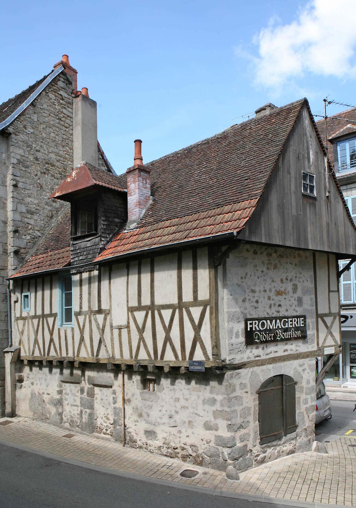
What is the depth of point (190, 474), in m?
7.69
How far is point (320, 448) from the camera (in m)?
9.26
